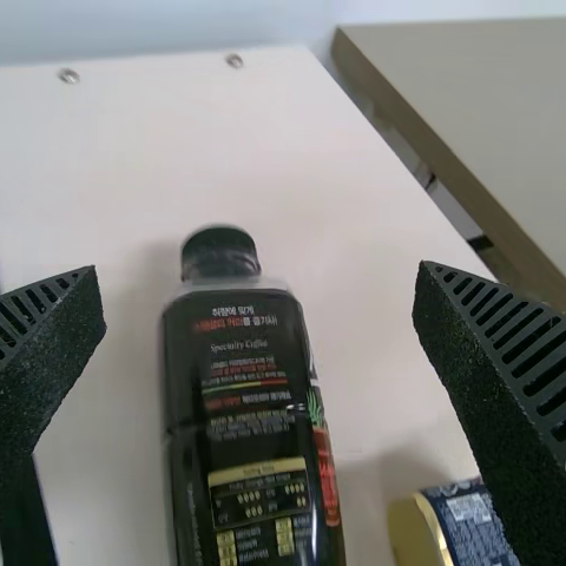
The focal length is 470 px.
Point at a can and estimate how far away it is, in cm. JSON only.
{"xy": [458, 525], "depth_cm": 18.4}
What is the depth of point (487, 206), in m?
0.365
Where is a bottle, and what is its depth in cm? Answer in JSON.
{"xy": [238, 389], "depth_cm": 17.1}
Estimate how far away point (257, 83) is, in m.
0.397
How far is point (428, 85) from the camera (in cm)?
43.5
